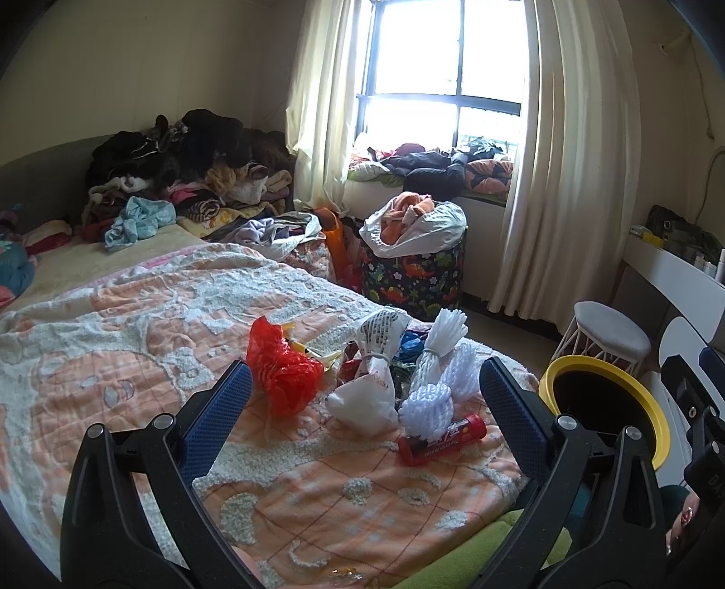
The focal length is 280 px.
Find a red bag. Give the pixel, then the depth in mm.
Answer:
(283, 369), 258 mm

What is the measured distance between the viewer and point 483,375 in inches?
4.10

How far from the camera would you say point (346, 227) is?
179.9 centimetres

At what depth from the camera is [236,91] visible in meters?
1.861

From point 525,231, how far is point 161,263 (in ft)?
4.753

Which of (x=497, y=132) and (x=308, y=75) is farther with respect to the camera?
(x=497, y=132)

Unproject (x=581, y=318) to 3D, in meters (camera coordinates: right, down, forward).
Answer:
(0.718, 0.097, 0.703)

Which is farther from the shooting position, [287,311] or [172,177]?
[172,177]

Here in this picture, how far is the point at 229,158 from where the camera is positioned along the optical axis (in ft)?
4.513

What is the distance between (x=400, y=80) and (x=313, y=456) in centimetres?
271.0

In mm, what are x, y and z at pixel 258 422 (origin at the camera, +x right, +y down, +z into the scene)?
(-109, 140, 254)

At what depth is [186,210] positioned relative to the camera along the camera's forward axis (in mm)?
1313

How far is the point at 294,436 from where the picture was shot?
245 mm

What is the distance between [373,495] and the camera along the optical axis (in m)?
0.195

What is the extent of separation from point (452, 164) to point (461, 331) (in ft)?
4.272

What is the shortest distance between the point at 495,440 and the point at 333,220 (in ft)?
5.047

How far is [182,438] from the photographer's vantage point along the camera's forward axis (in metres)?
0.058

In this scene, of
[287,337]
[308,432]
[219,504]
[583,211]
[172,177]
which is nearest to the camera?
[219,504]

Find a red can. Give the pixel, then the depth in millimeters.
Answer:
(442, 440), 234 millimeters
